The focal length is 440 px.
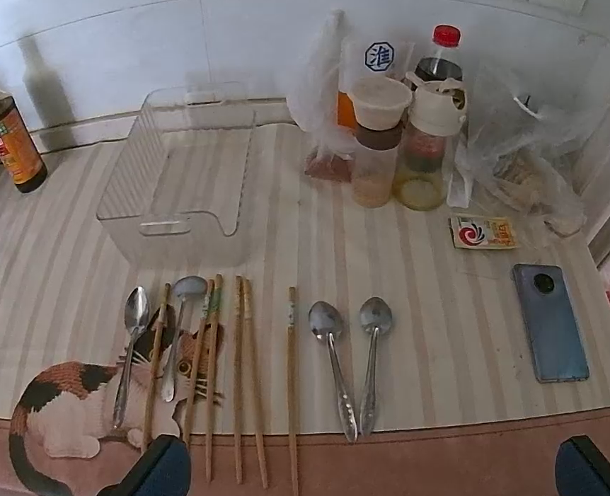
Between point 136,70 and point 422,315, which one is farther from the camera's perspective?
point 136,70

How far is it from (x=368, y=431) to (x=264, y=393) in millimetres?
112

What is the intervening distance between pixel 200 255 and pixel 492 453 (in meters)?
0.387

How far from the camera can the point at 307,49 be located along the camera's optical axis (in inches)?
22.46

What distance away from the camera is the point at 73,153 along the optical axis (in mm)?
676

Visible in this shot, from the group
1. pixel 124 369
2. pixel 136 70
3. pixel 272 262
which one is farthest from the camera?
pixel 136 70

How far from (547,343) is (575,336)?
45 millimetres

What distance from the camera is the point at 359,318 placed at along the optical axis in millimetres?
475

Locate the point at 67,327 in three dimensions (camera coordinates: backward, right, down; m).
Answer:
(-0.478, -0.297, 0.085)

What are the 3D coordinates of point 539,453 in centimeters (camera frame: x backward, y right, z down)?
(-36.9, 24.0, 21.0)

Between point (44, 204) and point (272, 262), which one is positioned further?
point (44, 204)

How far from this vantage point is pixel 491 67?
21.40 inches

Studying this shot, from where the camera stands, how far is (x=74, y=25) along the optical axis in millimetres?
517

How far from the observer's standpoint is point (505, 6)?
496 mm

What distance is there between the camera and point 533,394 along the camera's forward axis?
0.410 m

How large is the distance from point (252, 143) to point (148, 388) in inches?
15.35

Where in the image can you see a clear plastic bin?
[181, 179]

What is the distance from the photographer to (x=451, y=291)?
0.494 meters
